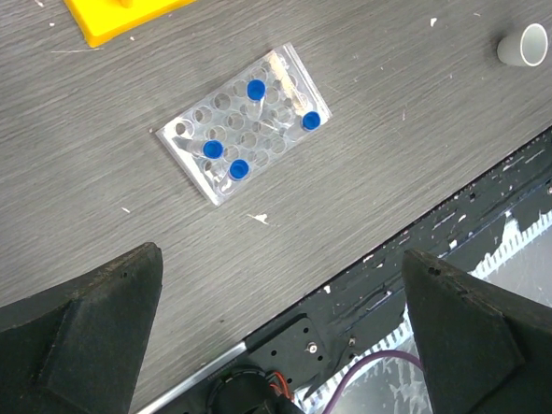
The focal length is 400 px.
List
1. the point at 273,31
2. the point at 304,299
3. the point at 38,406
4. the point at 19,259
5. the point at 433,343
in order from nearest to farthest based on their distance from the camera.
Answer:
the point at 38,406
the point at 433,343
the point at 19,259
the point at 273,31
the point at 304,299

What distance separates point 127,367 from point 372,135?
0.355 metres

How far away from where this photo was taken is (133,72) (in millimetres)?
324

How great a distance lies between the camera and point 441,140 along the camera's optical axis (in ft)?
1.496

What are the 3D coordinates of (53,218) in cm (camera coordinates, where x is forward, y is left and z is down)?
(32.1, 17.5, 0.9)

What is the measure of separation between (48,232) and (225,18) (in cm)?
22.8

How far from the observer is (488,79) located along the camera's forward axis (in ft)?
1.535

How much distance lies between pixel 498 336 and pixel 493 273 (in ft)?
1.681

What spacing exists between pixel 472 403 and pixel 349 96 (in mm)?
347

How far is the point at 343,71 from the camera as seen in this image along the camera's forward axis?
15.52 inches

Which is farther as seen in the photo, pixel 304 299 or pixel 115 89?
pixel 304 299

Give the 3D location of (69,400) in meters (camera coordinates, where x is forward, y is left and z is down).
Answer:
(0.087, 0.044, 0.041)

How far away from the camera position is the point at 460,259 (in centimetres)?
49.3

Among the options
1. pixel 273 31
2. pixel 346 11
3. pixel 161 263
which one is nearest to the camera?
pixel 161 263

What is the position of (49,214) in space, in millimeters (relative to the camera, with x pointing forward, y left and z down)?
(320, 177, 6)

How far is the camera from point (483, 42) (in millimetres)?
455

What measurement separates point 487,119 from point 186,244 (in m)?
0.380

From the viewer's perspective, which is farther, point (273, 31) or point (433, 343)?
point (273, 31)

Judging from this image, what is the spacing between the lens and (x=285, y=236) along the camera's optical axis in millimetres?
402

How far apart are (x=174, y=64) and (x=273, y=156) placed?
112 mm

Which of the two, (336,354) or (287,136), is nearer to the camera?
(287,136)

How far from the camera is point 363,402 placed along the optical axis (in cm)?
47.4

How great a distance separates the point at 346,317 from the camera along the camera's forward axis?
1.460 feet
